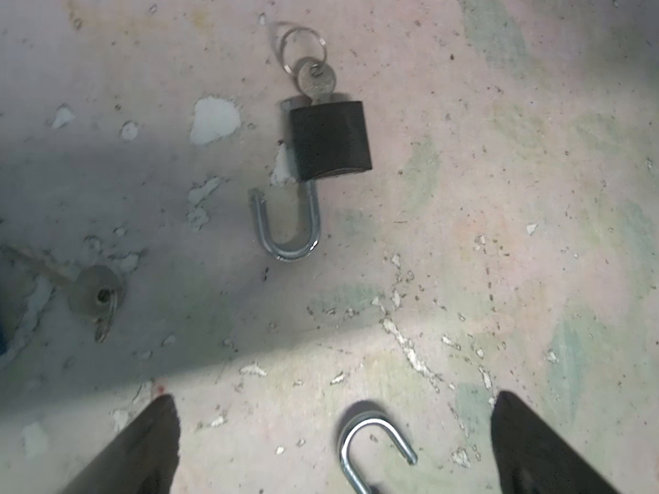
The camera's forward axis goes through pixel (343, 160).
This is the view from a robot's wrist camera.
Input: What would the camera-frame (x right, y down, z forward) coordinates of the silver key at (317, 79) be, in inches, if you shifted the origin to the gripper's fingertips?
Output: (-0.2, -3.8, 2.7)
